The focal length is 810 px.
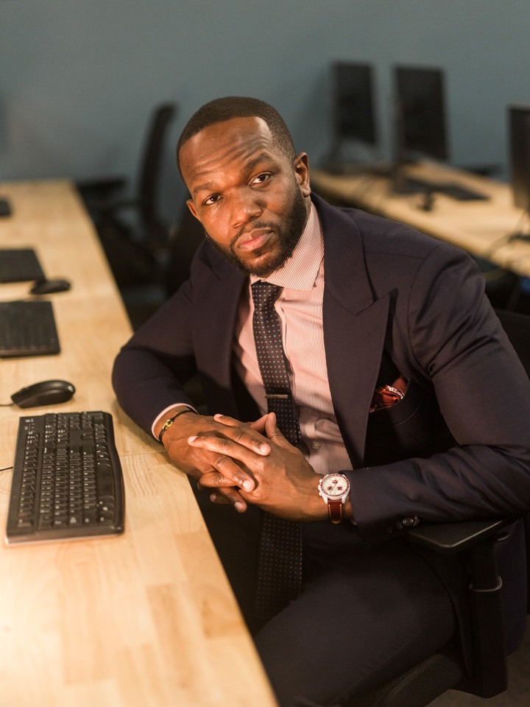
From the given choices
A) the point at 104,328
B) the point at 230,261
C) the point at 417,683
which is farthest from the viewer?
the point at 104,328

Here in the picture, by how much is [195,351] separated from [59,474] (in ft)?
1.57

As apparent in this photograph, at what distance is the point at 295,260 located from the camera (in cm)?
161

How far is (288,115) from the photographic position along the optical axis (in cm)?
460

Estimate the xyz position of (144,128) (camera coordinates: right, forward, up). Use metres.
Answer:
(-0.66, 4.49, 1.24)

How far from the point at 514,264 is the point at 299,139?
86.6 inches

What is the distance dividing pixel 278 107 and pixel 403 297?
11.2 ft

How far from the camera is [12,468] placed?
1444 millimetres

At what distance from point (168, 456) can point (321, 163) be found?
3.40m

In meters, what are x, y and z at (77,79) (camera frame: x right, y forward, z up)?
(-0.99, 4.30, 1.45)

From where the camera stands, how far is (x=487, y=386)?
4.28 feet

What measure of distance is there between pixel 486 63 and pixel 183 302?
11.3ft

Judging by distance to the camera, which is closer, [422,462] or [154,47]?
[422,462]

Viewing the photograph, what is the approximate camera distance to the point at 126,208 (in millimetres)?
4082

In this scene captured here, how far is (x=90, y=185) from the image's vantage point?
14.4ft

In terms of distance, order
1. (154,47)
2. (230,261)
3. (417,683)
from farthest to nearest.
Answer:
(154,47) → (230,261) → (417,683)

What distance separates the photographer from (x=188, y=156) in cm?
156

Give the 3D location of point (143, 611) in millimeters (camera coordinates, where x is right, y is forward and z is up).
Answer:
(-161, 1083, -343)

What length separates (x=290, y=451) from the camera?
1429 mm

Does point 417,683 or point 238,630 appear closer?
point 238,630

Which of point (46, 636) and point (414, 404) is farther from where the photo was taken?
point (414, 404)

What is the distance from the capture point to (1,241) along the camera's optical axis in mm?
3199

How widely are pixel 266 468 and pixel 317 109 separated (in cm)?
364
